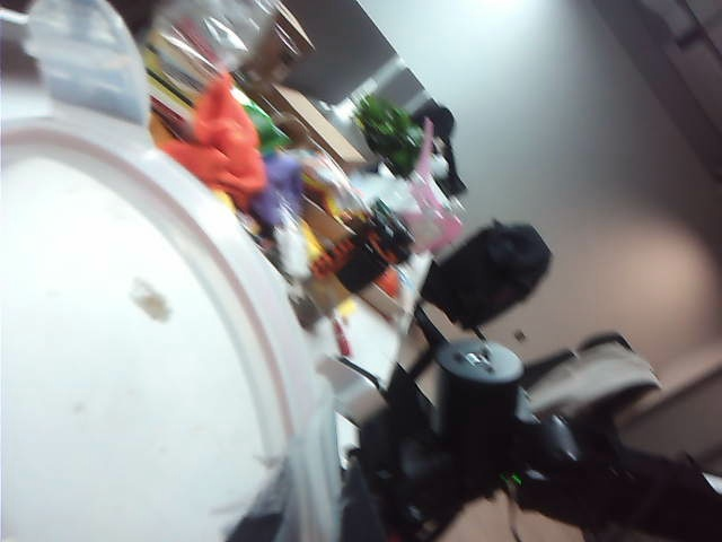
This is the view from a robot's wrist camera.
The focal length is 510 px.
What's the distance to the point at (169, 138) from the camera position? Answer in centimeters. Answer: 75.0
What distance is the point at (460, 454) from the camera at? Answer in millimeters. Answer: 373
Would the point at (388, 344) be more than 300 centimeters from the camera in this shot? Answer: no
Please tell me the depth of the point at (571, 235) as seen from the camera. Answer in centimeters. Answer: 437.0
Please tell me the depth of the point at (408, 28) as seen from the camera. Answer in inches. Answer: 154.5
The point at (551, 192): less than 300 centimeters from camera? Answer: no
